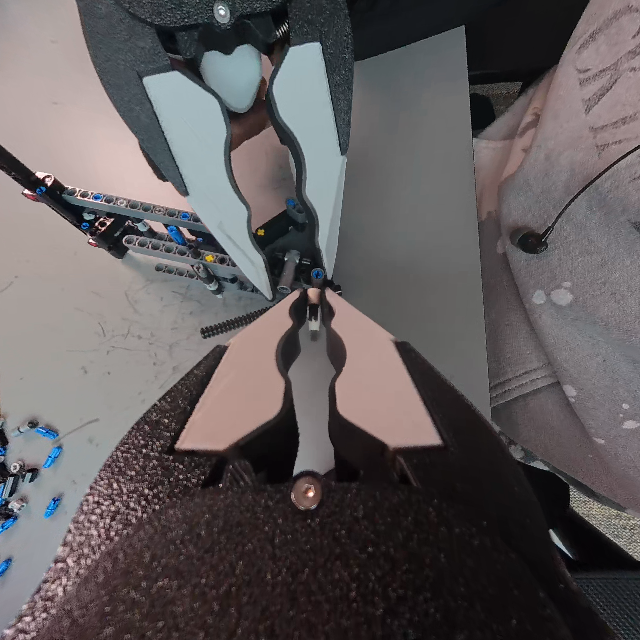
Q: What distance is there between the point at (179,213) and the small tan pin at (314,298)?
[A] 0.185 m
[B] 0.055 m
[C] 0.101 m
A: [C] 0.101 m
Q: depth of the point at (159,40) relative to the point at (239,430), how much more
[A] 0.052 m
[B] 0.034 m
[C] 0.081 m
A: [B] 0.034 m
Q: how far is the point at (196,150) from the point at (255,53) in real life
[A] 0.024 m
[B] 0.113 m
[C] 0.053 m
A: [C] 0.053 m
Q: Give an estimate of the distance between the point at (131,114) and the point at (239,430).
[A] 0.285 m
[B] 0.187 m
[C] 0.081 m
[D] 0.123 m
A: [D] 0.123 m
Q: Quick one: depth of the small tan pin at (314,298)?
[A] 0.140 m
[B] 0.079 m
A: [A] 0.140 m
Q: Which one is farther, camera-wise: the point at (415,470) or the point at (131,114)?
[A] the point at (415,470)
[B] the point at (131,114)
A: [B] the point at (131,114)
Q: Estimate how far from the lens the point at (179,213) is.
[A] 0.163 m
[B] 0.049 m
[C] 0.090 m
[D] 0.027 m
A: [A] 0.163 m
